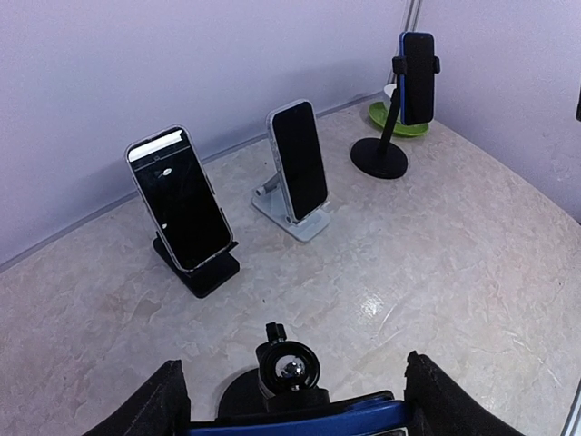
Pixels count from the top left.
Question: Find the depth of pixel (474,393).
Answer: 30.5 centimetres.

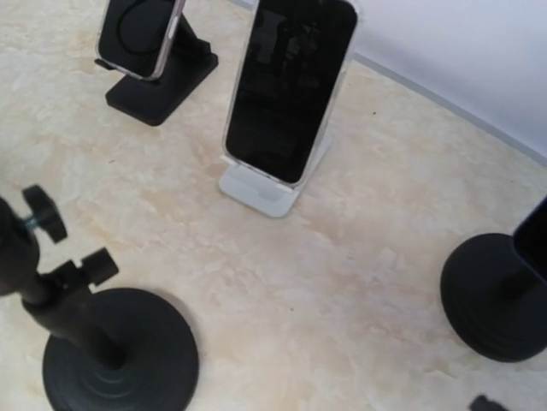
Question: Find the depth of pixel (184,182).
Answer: 38.0 centimetres.

